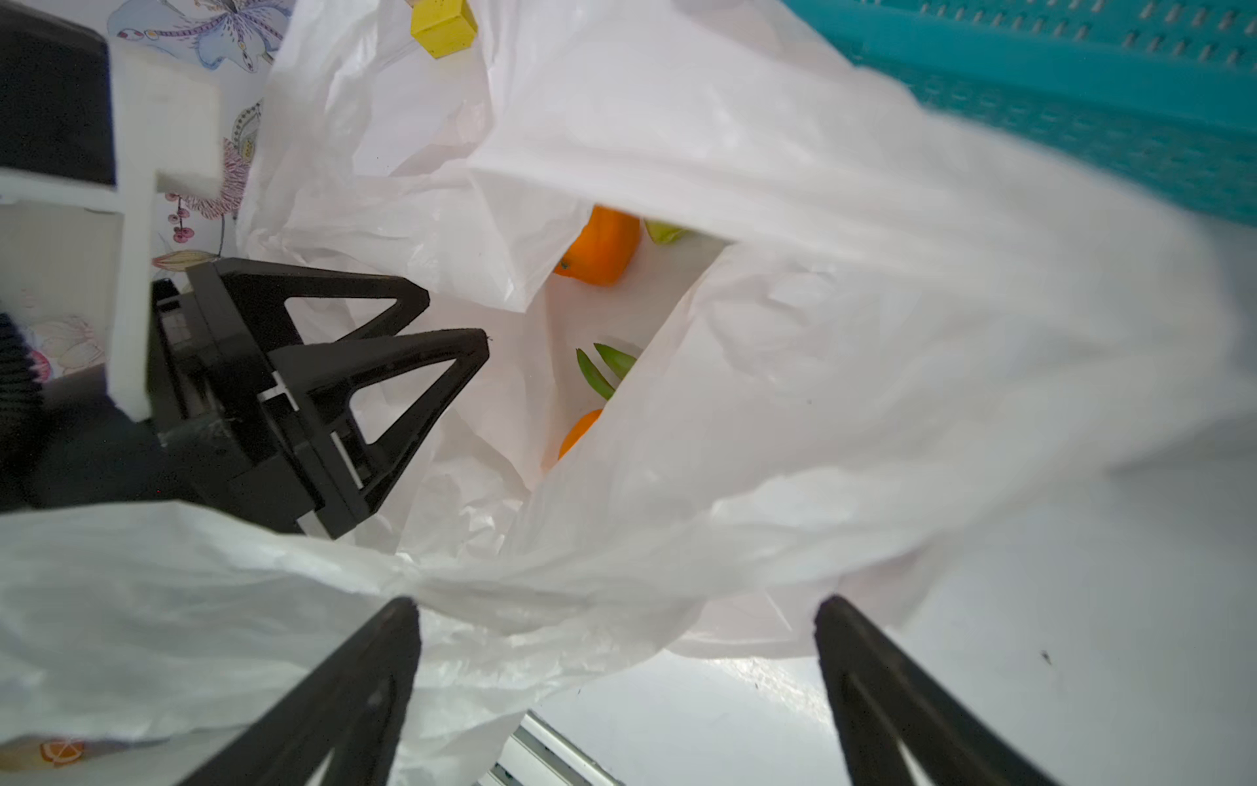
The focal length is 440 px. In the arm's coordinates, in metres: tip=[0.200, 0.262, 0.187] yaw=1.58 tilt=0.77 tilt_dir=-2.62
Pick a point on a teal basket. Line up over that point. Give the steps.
Teal basket: at (1123, 83)
Spot straight below the gripper: (739, 519)
Error right in the image ≈ 0.132 m
Error up in the image ≈ 0.130 m
Image right, in the arm's axes = (cos(yaw), sin(yaw)) = (cos(1.58), sin(1.58)) = (-0.009, 1.000)
Image up, in the arm's axes = (-sin(yaw), cos(yaw)) = (-1.000, -0.009)
Move = error right × image right + error up × image up = 0.132 × (-0.009, 1.000) + 0.130 × (-1.000, -0.009) = (-0.131, 0.131) m
New position = tip + move = (0.200, 0.262) + (-0.131, 0.131) = (0.069, 0.393) m
Distance to move = √((-0.131)² + 0.131²) = 0.185 m
Lined up already (within 0.02 m)? 0.185 ≥ 0.02, so no
